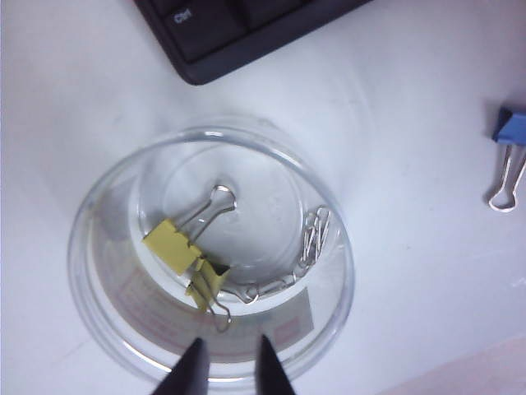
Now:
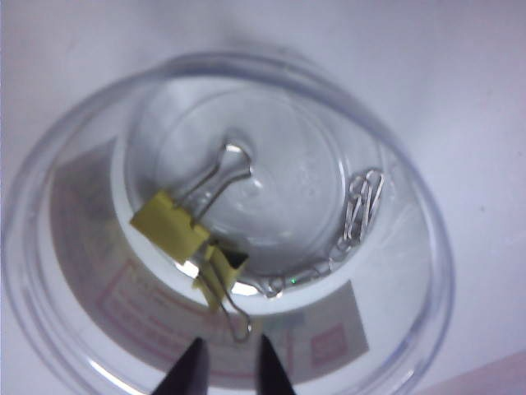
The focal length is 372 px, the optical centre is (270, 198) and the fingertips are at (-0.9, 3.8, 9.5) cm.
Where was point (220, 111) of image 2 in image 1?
[213, 159]
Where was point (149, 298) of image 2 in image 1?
[152, 297]
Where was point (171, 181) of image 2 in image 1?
[175, 211]
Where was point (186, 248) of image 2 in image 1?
[183, 262]
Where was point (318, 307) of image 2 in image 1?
[282, 308]
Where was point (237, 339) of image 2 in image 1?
[219, 330]
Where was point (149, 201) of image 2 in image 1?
[158, 225]
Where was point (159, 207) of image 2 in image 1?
[165, 231]
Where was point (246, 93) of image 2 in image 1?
[232, 148]
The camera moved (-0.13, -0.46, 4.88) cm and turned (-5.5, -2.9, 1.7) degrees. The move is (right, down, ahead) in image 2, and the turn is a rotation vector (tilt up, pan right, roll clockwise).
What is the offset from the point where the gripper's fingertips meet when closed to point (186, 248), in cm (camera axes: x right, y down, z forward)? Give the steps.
Same point in image 1: (183, 262)
Lens distortion: small
Without the rotation = (183, 262) rotated by (5.5, 2.9, -1.7) degrees = (205, 227)
Disparity in y = 227 − 248 = -21 px
Pixels from centre = 227 − 198 = 29 px
Depth = (focal length × move down − pixels from centre × move ahead) ÷ disparity = (372 × (-0.46) − 29 × 4.88) ÷ (-21) = (-171.12 − 141.52) ÷ (-21) = -312.64 ÷ (-21) = 14.9 cm
Right of the camera = (x − centre x) × depth ÷ focal length = (186 − 270) × 14.9 ÷ 372 = -3.4 cm
Down from the camera = (y − centre y) × depth ÷ focal length = (248 − 198) × 14.9 ÷ 372 = 2.0 cm
From the fingertips = (right, down, depth) − fingertips = (-3.4, 2.0, 14.9) − (-0.9, 3.8, 9.5) = (-2.5, -1.8, 5.4) cm
Would the fingertips close on that exact spot? no
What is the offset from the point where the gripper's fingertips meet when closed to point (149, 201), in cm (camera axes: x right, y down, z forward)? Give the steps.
Same point in image 1: (158, 225)
Lens distortion: small
Without the rotation = (158, 225) rotated by (5.5, 2.9, -1.7) degrees = (179, 192)
Disparity in x = 179 − 149 = 30 px
Pixels from centre = 179 − 270 = -91 px
Depth = (focal length × move right − pixels from centre × move ahead) ÷ disparity = (372 × (-0.13) − (-91) × 4.88) ÷ 30 = (-48.36 − (-444.08)) ÷ 30 = 395.72 ÷ 30 = 13.2 cm
Right of the camera = (x − centre x) × depth ÷ focal length = (149 − 270) × 13.2 ÷ 372 = -4.3 cm
Down from the camera = (y − centre y) × depth ÷ focal length = (201 − 198) × 13.2 ÷ 372 = 0.1 cm
From the fingertips = (right, down, depth) − fingertips = (-4.3, 0.1, 13.2) − (-0.9, 3.8, 9.5) = (-3.4, -3.7, 3.7) cm
Would the fingertips close on that exact spot? no
